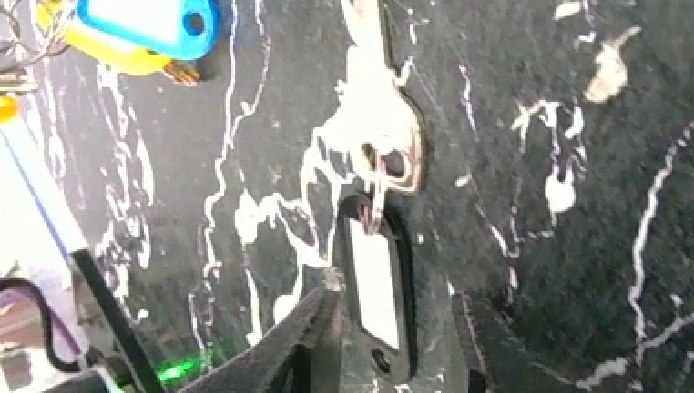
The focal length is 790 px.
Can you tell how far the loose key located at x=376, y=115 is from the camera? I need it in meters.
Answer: 0.160 meters
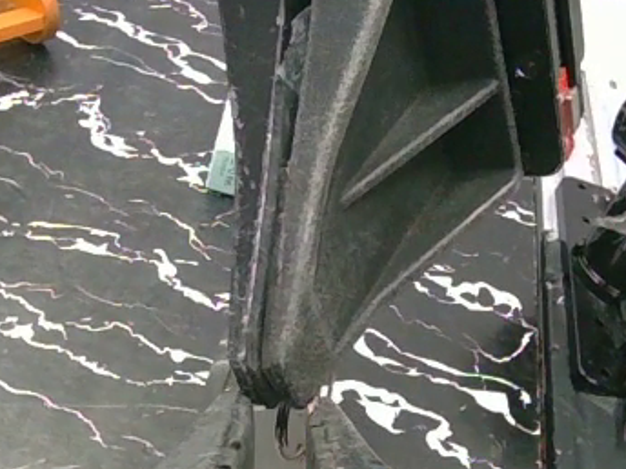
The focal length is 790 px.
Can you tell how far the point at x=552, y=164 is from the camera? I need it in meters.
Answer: 0.174 meters
